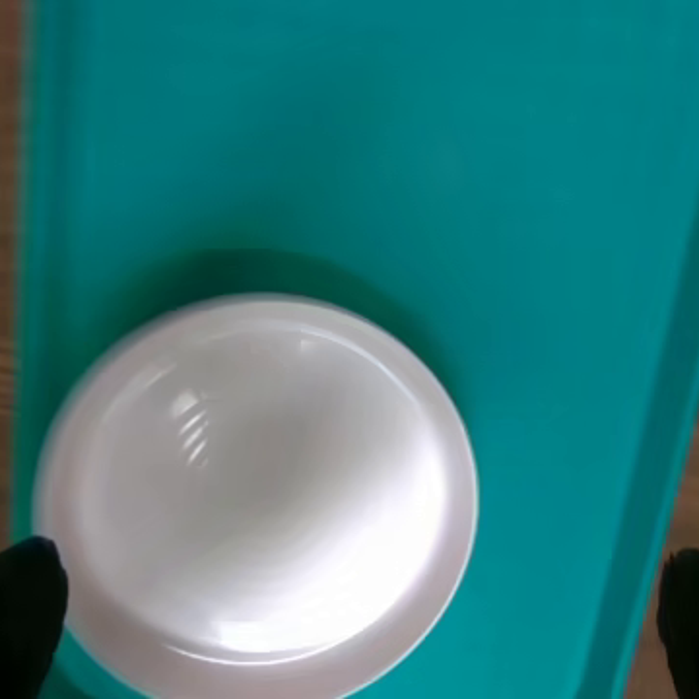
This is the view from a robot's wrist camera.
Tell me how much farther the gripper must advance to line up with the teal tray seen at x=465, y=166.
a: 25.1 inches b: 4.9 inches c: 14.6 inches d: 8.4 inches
d

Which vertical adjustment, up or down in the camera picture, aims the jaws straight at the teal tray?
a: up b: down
a

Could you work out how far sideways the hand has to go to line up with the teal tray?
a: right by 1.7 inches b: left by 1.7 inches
a

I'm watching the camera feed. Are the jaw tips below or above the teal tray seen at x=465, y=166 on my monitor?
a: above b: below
b

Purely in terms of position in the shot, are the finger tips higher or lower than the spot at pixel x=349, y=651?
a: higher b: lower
a

